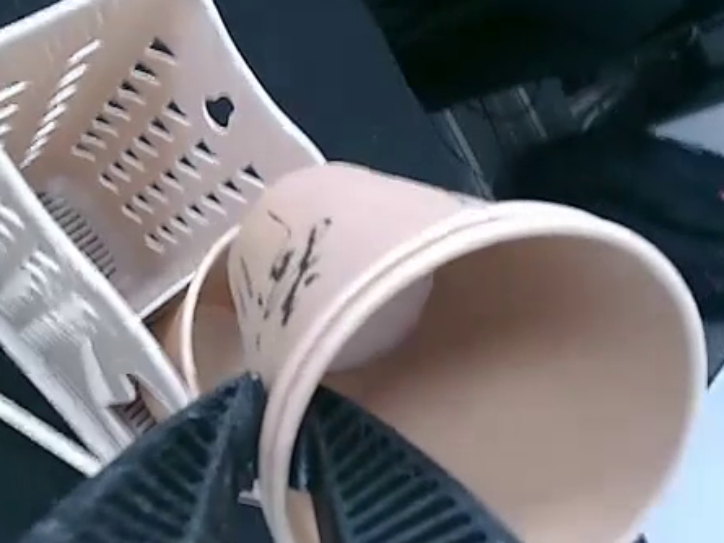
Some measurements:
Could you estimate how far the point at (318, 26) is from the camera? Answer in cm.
41.3 centimeters, roughly.
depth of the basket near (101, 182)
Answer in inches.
Somewhere near 12.4 inches.
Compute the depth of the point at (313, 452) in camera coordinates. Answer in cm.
Estimated at 11.8 centimeters.
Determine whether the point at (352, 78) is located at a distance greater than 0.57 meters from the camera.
no
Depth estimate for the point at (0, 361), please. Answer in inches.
That's 11.8 inches.
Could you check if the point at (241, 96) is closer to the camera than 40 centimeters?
yes
